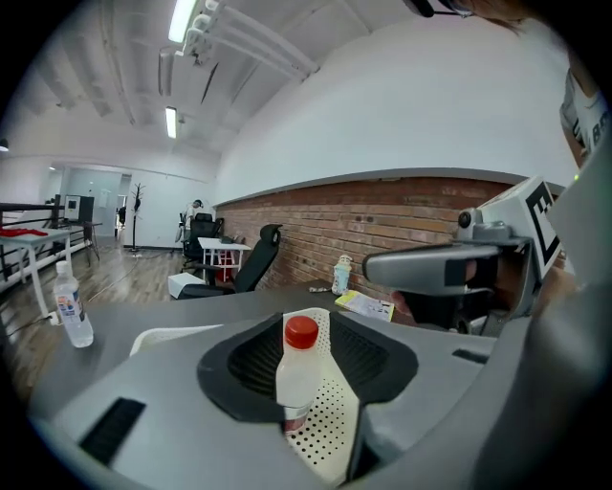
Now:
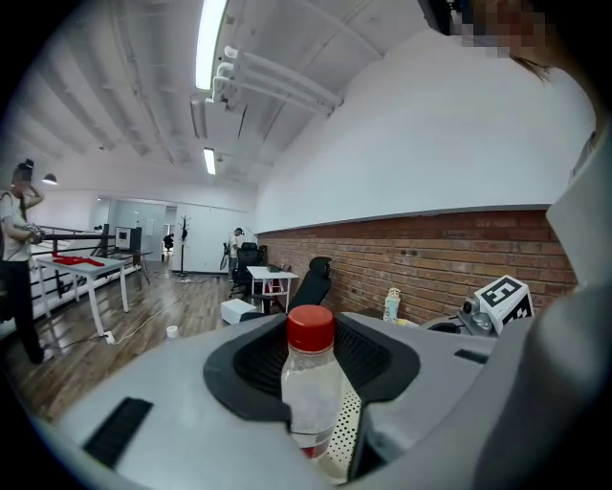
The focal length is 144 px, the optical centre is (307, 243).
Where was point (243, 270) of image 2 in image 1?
[195, 242]
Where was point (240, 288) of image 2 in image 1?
[193, 263]
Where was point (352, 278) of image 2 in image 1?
[303, 248]
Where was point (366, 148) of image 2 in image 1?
[332, 110]
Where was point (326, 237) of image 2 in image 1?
[281, 205]
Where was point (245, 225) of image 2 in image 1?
[204, 197]
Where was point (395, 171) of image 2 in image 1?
[357, 131]
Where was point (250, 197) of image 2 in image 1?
[211, 166]
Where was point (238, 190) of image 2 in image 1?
[199, 158]
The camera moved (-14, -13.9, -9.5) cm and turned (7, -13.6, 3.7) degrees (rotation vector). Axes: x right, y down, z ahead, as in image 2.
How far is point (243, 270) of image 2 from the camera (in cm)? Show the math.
Match in image 1: (195, 242)
Lens distortion: too large to triangulate
Depth ≈ 287.4 cm
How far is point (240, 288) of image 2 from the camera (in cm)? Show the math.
Match in image 1: (193, 263)
Lens distortion: too large to triangulate
Depth ≈ 323.7 cm
